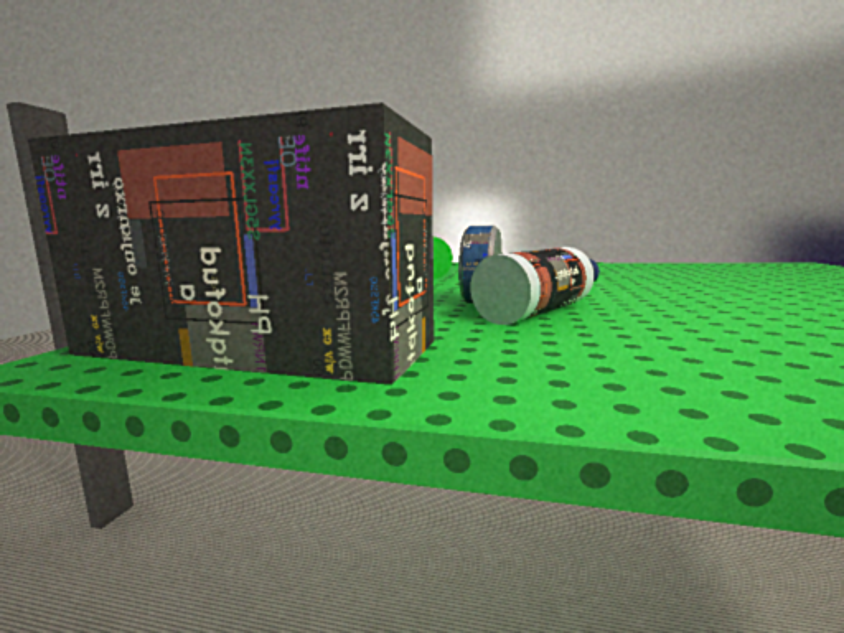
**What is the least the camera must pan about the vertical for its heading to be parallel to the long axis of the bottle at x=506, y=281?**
43°

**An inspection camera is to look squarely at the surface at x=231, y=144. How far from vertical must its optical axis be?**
90°

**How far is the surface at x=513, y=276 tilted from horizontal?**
90°

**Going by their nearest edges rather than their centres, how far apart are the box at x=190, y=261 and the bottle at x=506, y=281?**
0.080 m

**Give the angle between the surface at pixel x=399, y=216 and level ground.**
90°

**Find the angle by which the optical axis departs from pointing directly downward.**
78°

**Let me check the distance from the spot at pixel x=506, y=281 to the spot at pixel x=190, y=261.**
0.234 m

